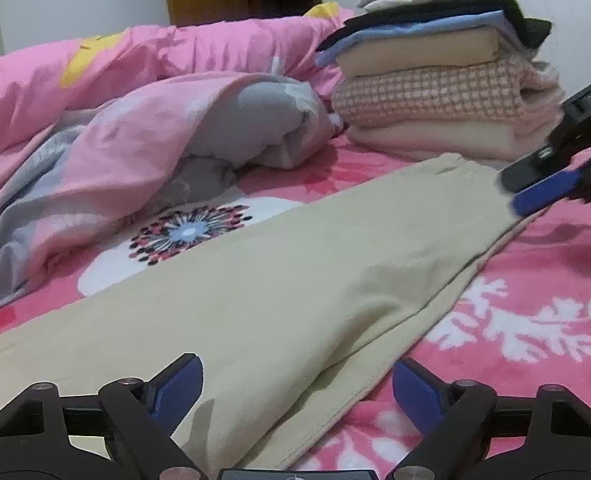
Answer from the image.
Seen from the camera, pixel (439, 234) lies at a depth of 29.3 cm.
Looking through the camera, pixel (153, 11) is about 207.2 cm away.
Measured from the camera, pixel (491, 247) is 25.6 cm away.
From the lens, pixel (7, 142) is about 35.4 cm away.
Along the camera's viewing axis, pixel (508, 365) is 16.2 cm out.
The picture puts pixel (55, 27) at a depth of 179.7 cm.
